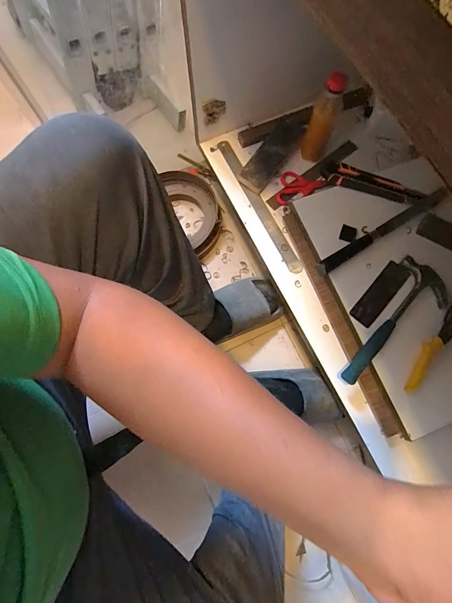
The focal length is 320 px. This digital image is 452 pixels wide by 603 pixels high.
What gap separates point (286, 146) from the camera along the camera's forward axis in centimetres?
66.0

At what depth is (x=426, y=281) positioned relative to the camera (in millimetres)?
546

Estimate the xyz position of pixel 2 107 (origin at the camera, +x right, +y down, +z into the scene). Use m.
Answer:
(-0.761, -0.661, 1.081)

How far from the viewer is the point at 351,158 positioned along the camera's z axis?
71.1cm

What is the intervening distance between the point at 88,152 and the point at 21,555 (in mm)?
339

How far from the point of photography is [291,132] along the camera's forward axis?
0.662 meters

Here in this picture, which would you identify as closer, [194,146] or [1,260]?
[1,260]

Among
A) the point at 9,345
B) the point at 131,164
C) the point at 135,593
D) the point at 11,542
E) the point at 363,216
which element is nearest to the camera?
the point at 9,345

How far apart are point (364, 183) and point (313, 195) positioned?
101 mm

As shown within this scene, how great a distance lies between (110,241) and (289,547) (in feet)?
2.216

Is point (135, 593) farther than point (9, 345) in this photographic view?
Yes

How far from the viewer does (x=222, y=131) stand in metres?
0.702

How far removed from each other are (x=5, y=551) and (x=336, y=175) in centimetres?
68.5

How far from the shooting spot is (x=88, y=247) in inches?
13.32

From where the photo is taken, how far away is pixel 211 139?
2.343ft

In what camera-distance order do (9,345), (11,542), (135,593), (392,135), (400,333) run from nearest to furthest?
1. (9,345)
2. (11,542)
3. (135,593)
4. (400,333)
5. (392,135)

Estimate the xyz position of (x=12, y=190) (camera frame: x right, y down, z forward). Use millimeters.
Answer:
(-207, -107, 308)

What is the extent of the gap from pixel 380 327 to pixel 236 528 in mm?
387

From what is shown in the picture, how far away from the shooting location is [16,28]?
0.995 m

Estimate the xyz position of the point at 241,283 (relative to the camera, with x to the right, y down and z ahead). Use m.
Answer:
(0.034, -0.040, 0.712)

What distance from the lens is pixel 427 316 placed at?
0.532 m

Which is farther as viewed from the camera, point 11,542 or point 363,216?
point 363,216

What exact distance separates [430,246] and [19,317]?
2.123ft
